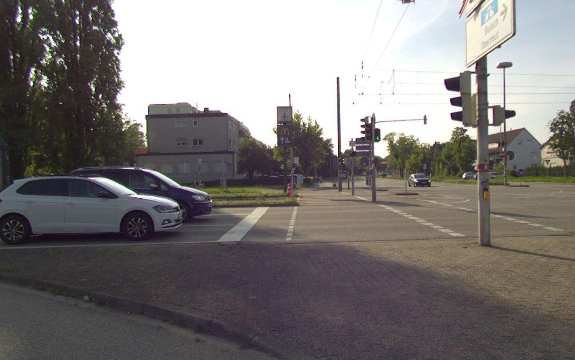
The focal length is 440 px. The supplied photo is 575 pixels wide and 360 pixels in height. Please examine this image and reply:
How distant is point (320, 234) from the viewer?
10210 millimetres

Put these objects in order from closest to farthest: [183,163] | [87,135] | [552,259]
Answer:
[552,259], [87,135], [183,163]

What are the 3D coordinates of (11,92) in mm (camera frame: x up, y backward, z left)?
(8553, -44851, 27931)

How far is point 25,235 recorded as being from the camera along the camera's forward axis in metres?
9.43

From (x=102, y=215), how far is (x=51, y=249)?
3.79ft

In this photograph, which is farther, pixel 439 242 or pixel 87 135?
pixel 87 135

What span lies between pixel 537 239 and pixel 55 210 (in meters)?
10.0

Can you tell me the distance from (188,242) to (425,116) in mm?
36666

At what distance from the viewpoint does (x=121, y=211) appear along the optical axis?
9.57 meters

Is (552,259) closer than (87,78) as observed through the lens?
Yes

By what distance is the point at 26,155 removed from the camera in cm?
4419

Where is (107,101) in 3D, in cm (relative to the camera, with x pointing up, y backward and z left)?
(818, -4719, 1930)

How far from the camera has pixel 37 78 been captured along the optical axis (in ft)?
170

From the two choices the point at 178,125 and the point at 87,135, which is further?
the point at 178,125

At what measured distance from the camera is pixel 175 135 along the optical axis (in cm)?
7214

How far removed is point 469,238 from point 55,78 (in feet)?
167

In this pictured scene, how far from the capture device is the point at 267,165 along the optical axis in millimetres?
60787

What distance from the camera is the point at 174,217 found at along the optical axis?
10.0 meters

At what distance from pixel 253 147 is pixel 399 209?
46.1m

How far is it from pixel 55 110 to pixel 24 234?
38.7 metres

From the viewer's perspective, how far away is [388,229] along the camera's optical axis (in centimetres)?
1091

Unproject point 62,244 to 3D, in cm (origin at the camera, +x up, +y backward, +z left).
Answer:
(-135, -960, 486)

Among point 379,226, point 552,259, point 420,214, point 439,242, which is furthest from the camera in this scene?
point 420,214
